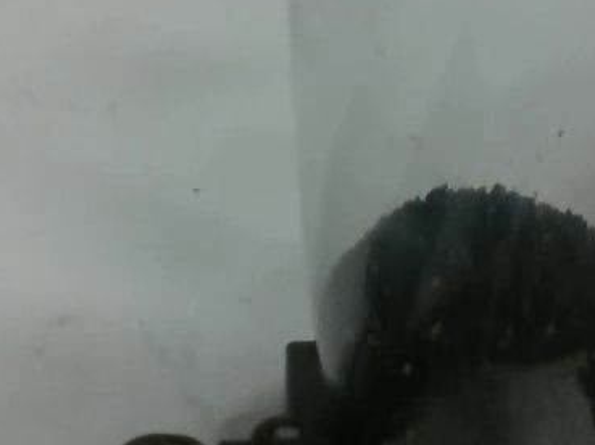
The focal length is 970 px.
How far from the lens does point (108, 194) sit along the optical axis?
259 mm

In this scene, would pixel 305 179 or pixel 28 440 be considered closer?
pixel 28 440

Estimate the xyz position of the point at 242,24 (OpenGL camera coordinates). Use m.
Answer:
(-0.017, 0.061, -0.300)

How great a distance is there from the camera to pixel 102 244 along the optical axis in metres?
0.249

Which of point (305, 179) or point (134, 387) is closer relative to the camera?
point (134, 387)

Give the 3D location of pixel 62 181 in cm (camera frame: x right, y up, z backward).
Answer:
(-6.3, 1.1, -26.2)

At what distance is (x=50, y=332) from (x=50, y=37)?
105mm

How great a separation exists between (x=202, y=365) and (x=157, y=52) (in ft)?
0.355

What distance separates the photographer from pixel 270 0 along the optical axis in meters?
0.307

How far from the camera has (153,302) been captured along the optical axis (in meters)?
0.238

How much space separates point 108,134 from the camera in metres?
0.272

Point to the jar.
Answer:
[513,68]

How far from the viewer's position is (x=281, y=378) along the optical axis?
226 millimetres

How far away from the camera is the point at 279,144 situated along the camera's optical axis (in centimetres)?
27.0

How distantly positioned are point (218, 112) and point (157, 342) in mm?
76

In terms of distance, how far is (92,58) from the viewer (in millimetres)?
291

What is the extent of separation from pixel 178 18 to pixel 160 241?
8.6 cm
